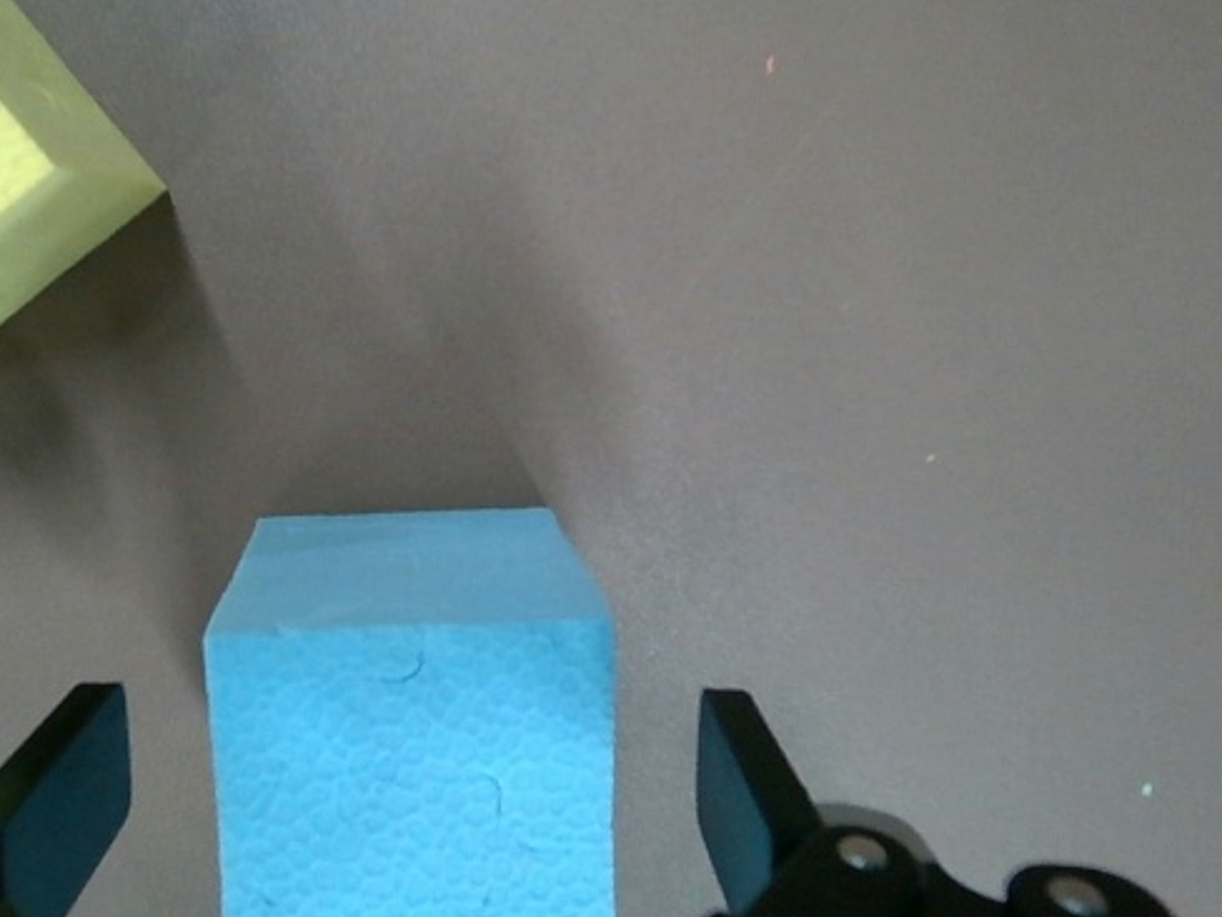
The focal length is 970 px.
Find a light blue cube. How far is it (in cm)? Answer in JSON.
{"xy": [411, 755], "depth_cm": 14.0}
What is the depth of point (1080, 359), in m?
0.206
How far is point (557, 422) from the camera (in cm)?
19.8
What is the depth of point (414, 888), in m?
0.143
